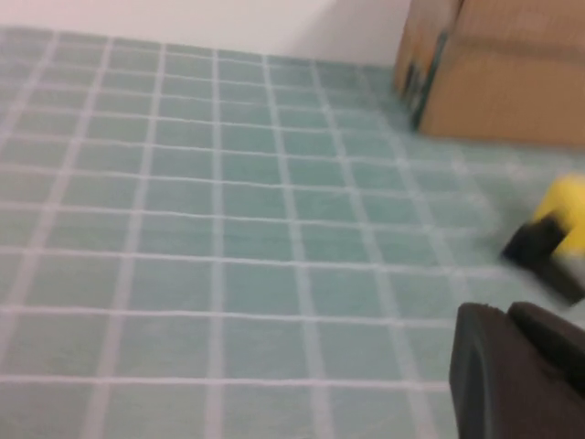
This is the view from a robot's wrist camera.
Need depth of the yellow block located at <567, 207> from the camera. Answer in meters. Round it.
0.37 meters.
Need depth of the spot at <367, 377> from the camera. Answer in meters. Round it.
0.28 meters.
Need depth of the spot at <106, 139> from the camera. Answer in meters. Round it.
0.41 meters.
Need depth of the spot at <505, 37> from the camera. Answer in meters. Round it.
0.43 meters.
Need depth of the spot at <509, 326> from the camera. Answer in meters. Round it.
0.10 meters.
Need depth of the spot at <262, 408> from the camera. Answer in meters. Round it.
0.26 meters.
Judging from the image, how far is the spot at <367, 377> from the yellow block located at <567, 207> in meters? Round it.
The distance is about 0.19 meters.
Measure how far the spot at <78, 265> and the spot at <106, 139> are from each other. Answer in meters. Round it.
I'd say 0.14 meters.
